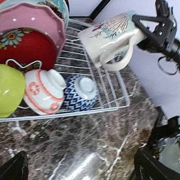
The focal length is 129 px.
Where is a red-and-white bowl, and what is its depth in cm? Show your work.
Position in the image: (44, 92)
Edges: (43, 115), (45, 70)
Size in the image = sqrt((45 - 43)**2 + (115 - 70)**2) = 45 px
Physical size ~ 8.9 cm
Depth = focal length * physical size / size in the image = 129 * 8.9 / 45 = 25.5 cm
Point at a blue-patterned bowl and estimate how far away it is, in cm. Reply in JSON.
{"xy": [81, 92], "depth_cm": 32.2}
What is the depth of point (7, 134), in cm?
25.7
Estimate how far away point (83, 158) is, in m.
0.328
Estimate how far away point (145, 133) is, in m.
0.514
